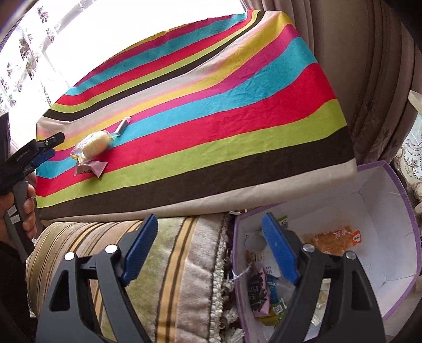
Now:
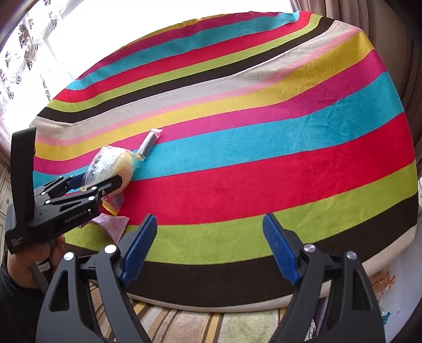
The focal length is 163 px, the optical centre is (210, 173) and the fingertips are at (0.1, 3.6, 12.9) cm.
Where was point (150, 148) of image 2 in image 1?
[123, 128]
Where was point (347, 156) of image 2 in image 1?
[258, 110]
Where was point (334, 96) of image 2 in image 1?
[253, 70]
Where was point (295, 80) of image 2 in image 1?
[226, 66]
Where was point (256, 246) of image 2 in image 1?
[173, 169]
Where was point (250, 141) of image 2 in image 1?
[184, 112]
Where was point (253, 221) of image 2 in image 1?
[173, 155]
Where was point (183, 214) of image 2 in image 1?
[135, 158]
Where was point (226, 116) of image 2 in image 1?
[174, 101]
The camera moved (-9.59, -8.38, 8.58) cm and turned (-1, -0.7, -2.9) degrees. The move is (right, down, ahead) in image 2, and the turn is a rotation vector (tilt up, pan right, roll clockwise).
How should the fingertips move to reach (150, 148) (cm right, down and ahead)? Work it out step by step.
Match in image 1: (123, 128)
Lens distortion: too large to triangulate
Depth by eye: about 24.9 cm
Right of the camera: about -9.8 cm
Down from the camera: about -4.0 cm
Offset = (right, down, depth) - fingertips = (-9.8, -4.0, 24.9) - (0.1, 3.6, 12.9) = (-9.9, -7.6, 12.0) cm
Between the fingers? no
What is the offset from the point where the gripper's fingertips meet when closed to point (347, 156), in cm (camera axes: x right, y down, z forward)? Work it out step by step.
Match in image 1: (258, 110)
Lens distortion: too large to triangulate
Depth by eye: about 16.0 cm
Right of the camera: about 18.3 cm
Down from the camera: about -2.3 cm
Offset = (right, down, depth) - fingertips = (18.3, -2.3, 16.0) - (0.1, 3.6, 12.9) = (18.2, -5.9, 3.1) cm
Between the fingers? no
